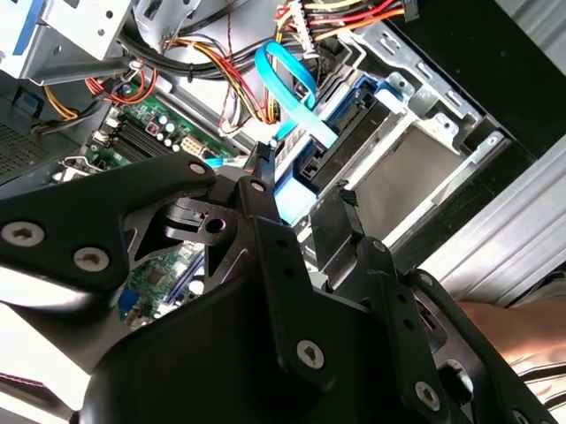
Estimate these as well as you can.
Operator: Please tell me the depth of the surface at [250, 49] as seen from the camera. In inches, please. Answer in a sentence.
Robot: Relative to the camera, the surface at [250, 49] sits at a depth of 10.7 in.
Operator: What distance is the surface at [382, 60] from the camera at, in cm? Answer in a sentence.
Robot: From the lens, the surface at [382, 60] is about 19.3 cm away.
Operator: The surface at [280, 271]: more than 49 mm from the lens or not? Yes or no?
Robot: yes
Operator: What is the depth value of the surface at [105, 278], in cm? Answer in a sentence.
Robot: The distance from the camera to the surface at [105, 278] is 6.3 cm.
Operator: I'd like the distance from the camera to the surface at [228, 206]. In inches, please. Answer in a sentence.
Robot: In camera coordinates, the surface at [228, 206] has a depth of 4.3 in.
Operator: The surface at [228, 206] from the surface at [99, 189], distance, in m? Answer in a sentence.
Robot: Going straight from the surface at [228, 206] to the surface at [99, 189] covers 0.038 m.
